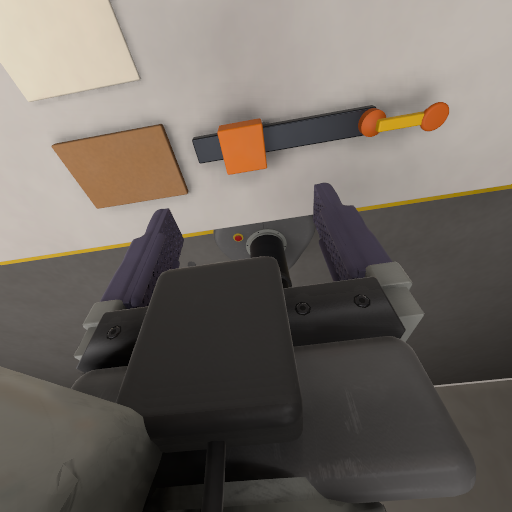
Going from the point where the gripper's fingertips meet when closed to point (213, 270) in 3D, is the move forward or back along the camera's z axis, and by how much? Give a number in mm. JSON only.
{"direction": "back", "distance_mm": 100}

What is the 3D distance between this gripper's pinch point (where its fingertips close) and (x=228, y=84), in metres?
0.187

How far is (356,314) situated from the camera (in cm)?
6.5

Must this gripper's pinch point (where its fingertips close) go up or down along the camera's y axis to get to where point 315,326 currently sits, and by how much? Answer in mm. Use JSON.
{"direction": "down", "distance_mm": 49}

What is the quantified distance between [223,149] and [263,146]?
4.6cm

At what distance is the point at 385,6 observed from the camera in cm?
21.4

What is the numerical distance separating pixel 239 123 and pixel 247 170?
51 millimetres

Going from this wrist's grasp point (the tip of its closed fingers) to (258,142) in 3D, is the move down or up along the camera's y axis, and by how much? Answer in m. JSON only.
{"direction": "up", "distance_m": 0.099}

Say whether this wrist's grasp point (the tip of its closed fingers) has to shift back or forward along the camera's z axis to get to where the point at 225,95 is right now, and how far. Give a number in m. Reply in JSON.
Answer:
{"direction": "forward", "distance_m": 0.100}

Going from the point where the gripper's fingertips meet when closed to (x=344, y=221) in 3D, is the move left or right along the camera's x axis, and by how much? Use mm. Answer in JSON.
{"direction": "right", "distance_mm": 52}

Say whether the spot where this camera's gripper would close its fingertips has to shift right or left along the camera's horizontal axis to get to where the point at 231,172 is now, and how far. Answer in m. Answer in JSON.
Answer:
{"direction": "left", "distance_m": 0.022}

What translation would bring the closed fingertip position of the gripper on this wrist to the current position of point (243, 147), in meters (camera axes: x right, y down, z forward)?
(-0.006, -0.095, 0.102)

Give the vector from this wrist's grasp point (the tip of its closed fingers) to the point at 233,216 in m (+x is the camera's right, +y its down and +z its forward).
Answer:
(-0.028, -0.035, 0.211)

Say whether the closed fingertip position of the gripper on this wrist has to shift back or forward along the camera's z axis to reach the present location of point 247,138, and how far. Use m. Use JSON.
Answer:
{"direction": "forward", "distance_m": 0.096}

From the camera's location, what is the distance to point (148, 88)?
248 millimetres

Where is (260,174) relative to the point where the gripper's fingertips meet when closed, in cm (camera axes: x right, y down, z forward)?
(1.5, -8.7, 16.5)

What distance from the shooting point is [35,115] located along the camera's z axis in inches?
10.23

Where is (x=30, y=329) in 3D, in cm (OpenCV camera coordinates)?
(-197.5, 64.4, 197.8)

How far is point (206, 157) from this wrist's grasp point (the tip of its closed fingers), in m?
0.173

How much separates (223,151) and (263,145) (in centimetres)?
4.6
